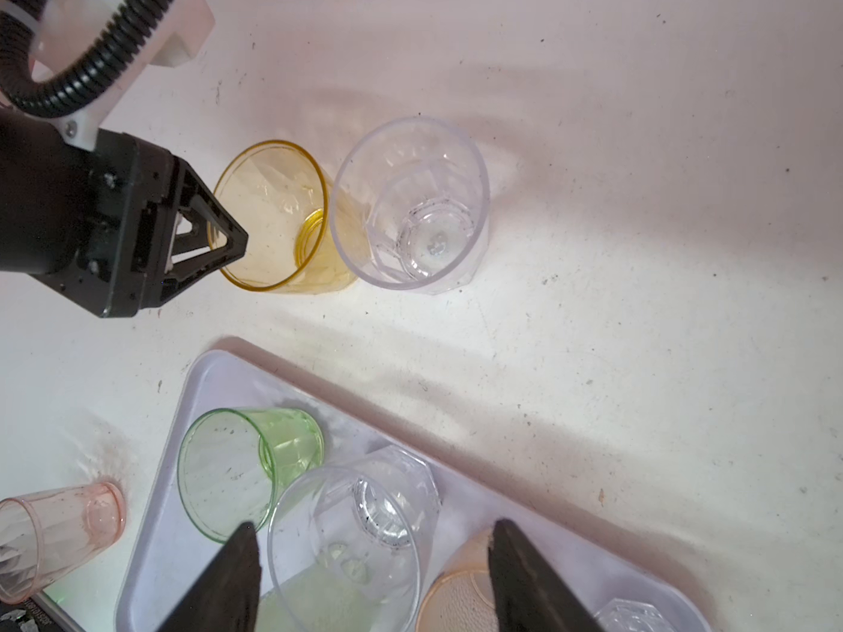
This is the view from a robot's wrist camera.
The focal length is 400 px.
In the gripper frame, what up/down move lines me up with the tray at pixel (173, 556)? 240mm down
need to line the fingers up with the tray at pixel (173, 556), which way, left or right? left
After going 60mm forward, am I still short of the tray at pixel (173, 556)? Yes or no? yes
